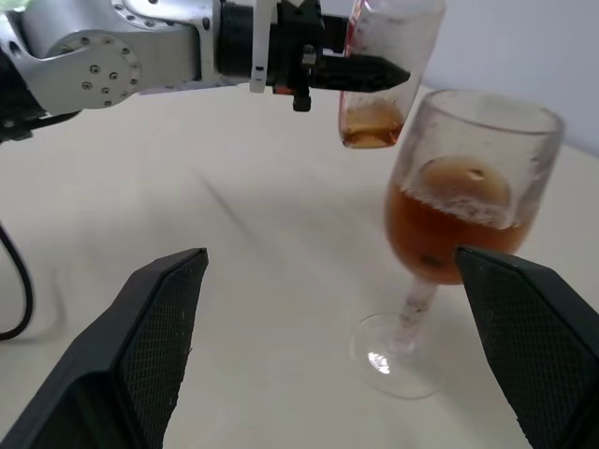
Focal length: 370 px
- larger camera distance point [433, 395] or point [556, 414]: Point [433, 395].
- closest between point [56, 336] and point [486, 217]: Point [486, 217].
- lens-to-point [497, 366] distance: 8.3 centimeters.
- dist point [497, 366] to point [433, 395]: 17.1 centimeters.
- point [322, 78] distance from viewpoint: 26.2 centimeters.
